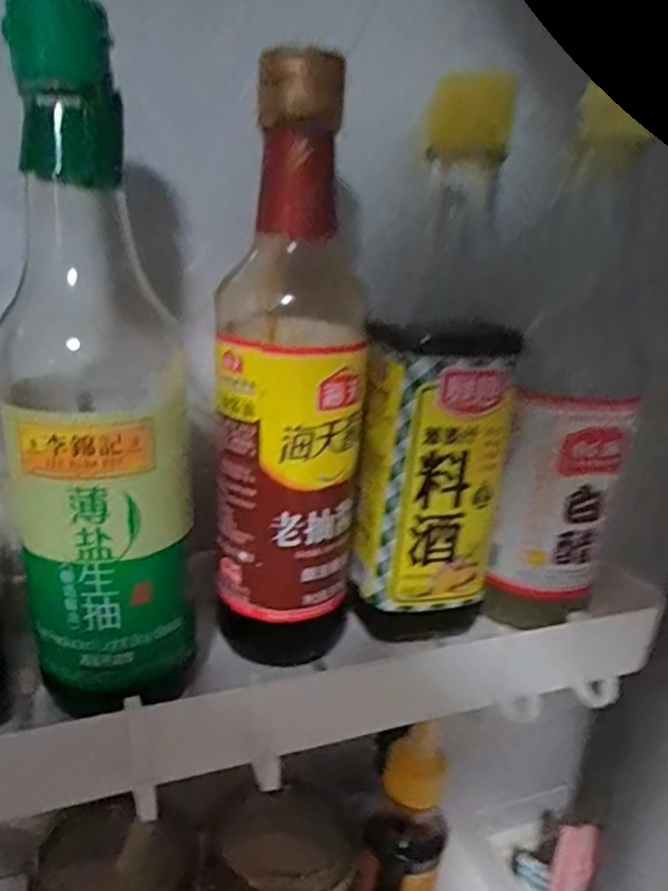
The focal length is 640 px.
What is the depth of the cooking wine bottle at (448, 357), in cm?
28.7
